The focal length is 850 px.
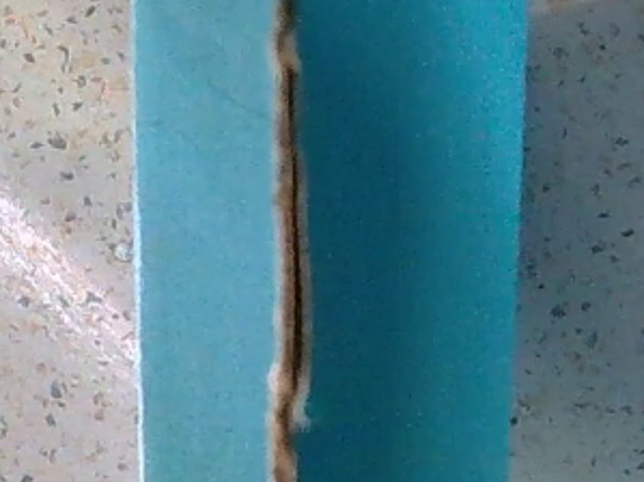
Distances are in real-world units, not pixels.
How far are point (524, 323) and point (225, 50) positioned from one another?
0.455 ft

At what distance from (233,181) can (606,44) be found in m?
0.140

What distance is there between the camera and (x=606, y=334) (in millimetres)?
184

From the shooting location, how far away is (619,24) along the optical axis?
179mm

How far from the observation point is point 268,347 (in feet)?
0.210

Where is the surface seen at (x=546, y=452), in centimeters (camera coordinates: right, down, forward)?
(5.2, 4.9, 18.8)

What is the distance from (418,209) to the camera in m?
0.071

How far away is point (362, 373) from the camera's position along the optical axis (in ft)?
0.222

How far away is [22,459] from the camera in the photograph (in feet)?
0.703

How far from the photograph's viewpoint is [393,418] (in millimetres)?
70

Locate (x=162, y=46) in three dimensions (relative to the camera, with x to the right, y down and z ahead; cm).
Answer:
(-1.1, -1.4, 6.3)

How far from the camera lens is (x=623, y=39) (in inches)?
7.06

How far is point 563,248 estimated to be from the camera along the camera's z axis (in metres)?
0.185

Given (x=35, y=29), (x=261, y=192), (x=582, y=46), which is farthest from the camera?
(x=35, y=29)

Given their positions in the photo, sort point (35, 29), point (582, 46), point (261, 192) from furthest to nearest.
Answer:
point (35, 29), point (582, 46), point (261, 192)

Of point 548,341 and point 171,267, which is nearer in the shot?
point 171,267

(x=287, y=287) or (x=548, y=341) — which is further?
(x=548, y=341)

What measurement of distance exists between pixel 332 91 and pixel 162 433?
0.029 metres

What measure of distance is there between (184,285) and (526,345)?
0.137 metres

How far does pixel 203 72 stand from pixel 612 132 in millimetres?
139

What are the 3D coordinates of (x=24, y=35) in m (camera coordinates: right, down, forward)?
(-0.069, -0.048, 0.206)

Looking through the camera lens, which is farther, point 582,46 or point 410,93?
point 582,46
